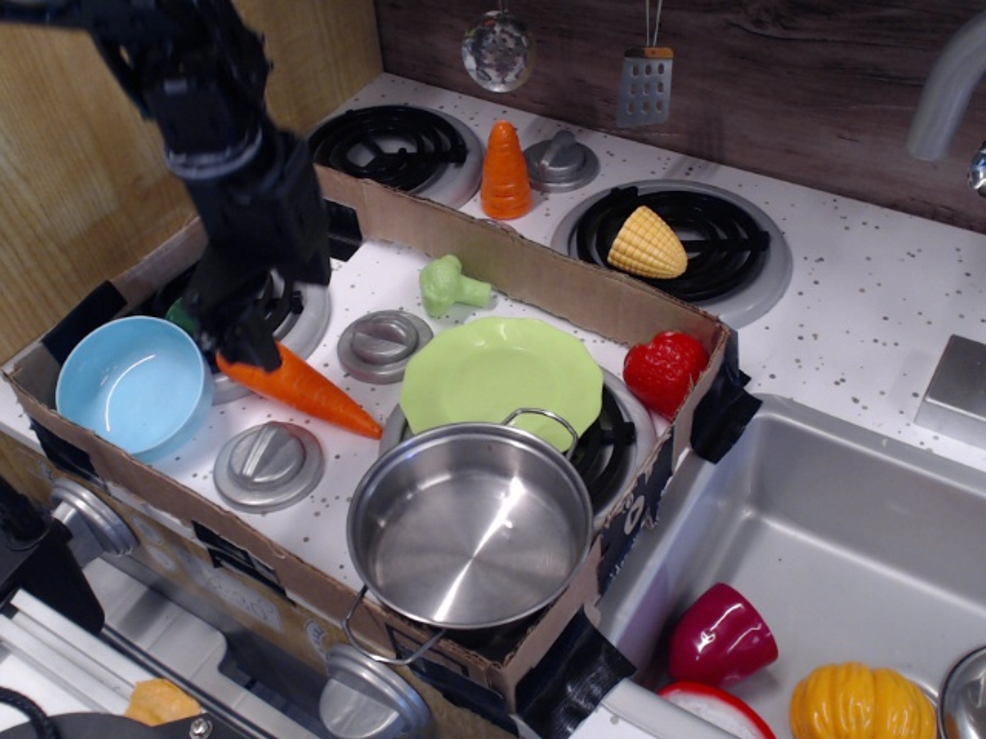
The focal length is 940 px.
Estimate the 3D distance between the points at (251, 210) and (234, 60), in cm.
6.1
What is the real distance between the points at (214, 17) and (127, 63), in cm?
4.6
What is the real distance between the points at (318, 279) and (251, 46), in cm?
13.6
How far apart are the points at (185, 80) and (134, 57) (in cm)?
2.9
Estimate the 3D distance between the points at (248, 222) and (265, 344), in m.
0.059
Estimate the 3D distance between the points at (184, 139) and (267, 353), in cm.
10.3
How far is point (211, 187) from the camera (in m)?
0.371
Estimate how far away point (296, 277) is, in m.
0.473
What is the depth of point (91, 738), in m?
0.272
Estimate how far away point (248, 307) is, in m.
0.398
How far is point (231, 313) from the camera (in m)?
0.395
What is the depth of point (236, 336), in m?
0.402
